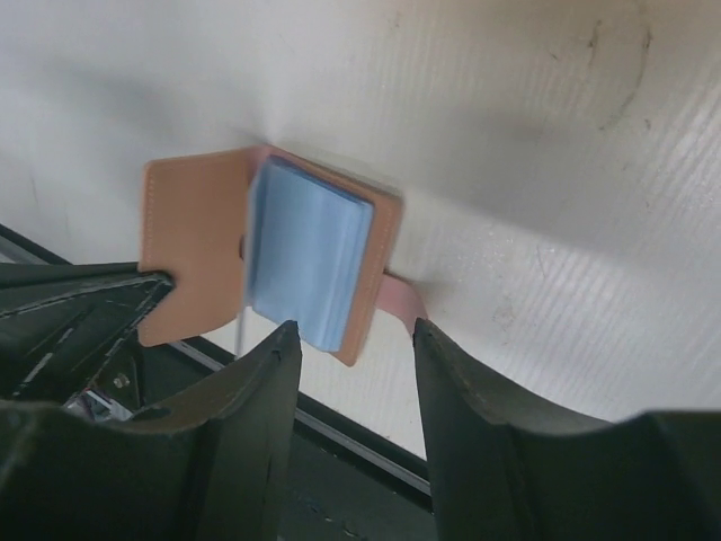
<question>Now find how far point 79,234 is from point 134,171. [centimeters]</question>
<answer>roughly 10 cm</answer>
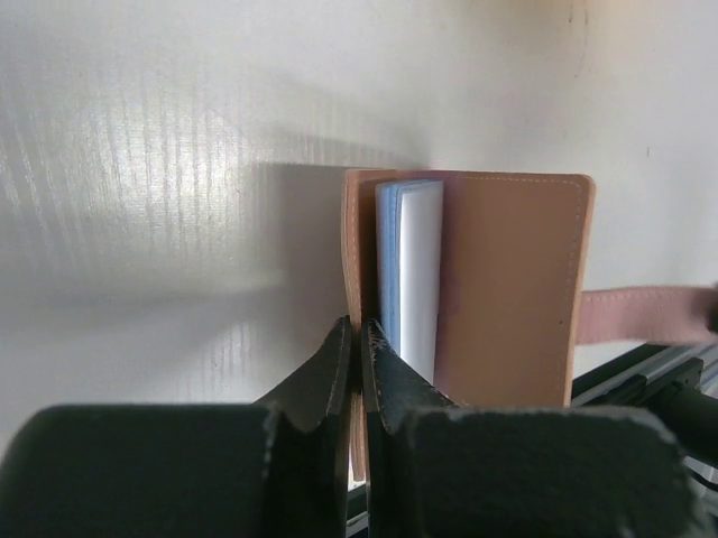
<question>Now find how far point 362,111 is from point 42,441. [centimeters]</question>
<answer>roughly 16 cm</answer>
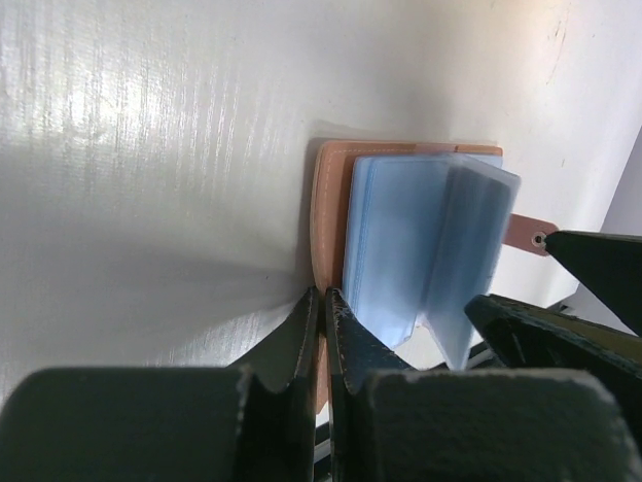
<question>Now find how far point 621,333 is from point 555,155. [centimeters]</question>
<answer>roughly 25 cm</answer>
